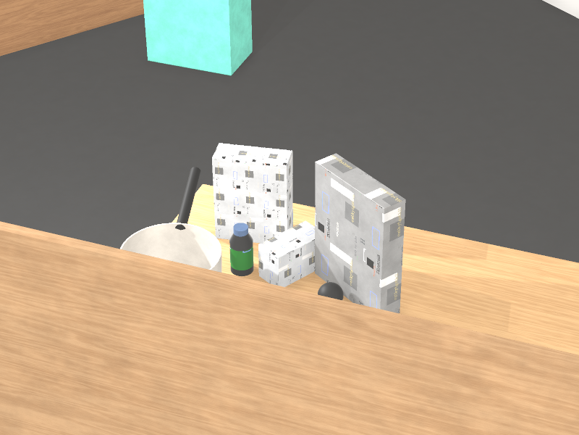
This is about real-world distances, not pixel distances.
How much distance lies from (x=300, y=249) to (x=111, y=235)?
1.858 metres

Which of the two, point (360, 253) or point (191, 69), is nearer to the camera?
point (360, 253)

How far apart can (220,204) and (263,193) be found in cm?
10.1

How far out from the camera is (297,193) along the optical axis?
4.602m

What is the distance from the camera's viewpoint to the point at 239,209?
9.035ft

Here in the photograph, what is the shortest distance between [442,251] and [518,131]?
2.276 meters

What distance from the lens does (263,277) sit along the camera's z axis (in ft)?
8.815

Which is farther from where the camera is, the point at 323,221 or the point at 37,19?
the point at 37,19

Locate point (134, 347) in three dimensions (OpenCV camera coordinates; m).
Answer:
(-0.237, 0.199, 2.026)

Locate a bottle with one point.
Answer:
(241, 251)

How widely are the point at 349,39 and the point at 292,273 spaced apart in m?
3.040

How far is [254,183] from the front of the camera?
270.8 cm

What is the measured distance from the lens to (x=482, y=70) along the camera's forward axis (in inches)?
210.03

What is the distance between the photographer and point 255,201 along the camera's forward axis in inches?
107.62

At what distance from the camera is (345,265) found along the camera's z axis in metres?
2.596

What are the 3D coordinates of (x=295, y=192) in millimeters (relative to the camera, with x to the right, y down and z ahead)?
(21, -87, 4610)

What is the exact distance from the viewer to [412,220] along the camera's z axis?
14.641 ft

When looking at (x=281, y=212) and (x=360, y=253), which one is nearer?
(x=360, y=253)
